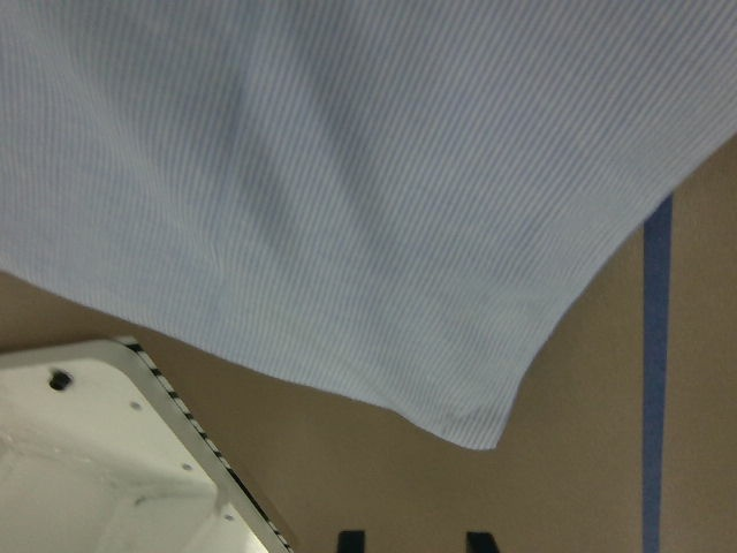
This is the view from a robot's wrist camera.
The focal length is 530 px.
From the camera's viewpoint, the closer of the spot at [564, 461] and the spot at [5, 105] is the spot at [5, 105].
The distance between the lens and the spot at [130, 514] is 36.5 cm.
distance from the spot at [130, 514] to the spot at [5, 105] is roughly 28.0 cm
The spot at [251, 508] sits 37.1 cm from the camera.
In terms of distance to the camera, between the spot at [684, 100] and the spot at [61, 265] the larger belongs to the spot at [61, 265].
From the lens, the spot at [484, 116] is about 17.9 cm away.
